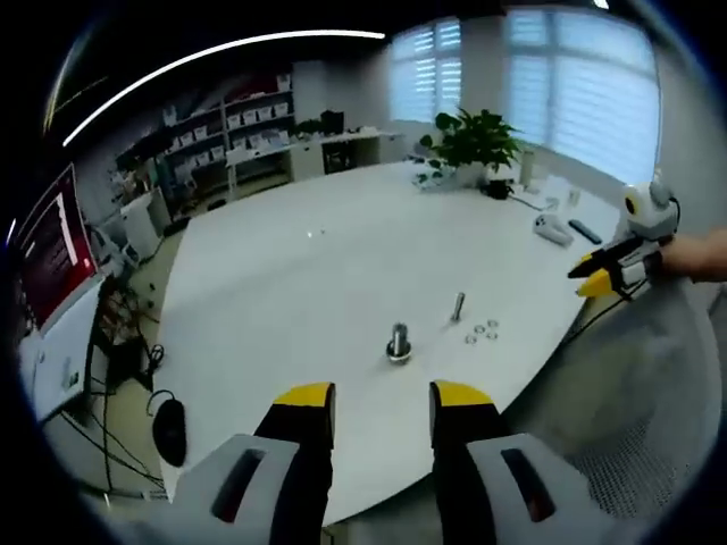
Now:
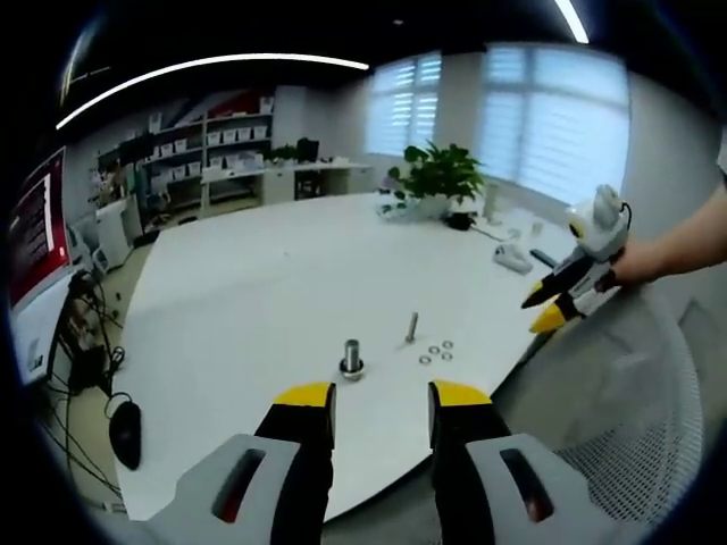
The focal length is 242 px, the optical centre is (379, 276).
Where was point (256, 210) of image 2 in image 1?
[285, 189]
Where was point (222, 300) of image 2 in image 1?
[259, 286]
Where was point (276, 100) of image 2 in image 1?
[293, 76]
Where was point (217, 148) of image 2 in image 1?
[239, 130]
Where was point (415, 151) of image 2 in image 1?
[446, 118]
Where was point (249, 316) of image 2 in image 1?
[289, 301]
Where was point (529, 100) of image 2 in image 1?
[555, 64]
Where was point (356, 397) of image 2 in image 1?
[401, 382]
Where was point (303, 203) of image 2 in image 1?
[334, 178]
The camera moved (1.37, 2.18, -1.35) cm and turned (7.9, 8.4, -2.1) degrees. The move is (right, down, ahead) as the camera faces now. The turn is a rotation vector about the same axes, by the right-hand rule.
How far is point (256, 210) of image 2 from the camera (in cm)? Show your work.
Match in image 1: (285, 189)
Lens distortion: too large to triangulate
Estimated depth ~ 101.3 cm
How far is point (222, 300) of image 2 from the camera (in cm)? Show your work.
Match in image 1: (259, 286)
Lens distortion: too large to triangulate
Estimated depth ~ 44.4 cm
